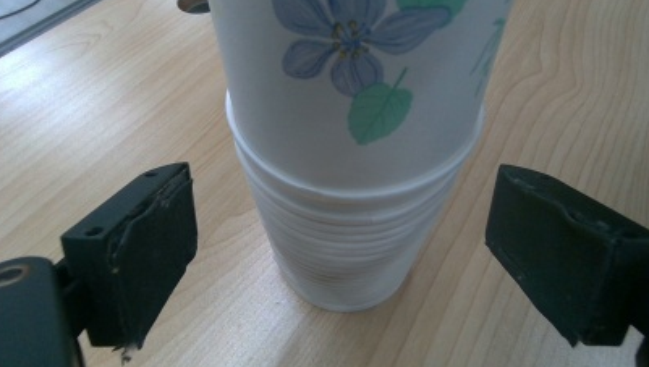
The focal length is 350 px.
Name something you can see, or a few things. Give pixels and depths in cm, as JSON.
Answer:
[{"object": "top cup", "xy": [358, 65], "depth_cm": 6.0}]

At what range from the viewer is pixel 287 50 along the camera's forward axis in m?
0.060

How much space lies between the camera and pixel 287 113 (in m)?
0.071

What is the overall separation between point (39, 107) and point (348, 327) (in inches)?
10.54

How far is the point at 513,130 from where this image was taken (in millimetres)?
231

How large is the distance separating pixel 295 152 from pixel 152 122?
203 mm

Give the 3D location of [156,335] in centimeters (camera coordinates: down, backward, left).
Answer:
(7.4, -16.8, 8.2)

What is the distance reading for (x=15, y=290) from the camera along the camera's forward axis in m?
0.060

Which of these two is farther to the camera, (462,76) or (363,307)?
(363,307)

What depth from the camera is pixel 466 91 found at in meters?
0.073

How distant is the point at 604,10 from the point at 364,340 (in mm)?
340

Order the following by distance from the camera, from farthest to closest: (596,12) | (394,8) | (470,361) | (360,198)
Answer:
(596,12)
(470,361)
(360,198)
(394,8)

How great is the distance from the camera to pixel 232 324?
17.0 centimetres

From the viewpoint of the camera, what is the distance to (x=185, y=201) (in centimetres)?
9.2

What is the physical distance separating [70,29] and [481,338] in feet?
1.275

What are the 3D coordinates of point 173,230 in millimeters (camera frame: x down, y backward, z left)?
(12, -88, 38)

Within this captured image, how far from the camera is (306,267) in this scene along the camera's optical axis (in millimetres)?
130

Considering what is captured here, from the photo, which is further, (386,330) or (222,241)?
(222,241)
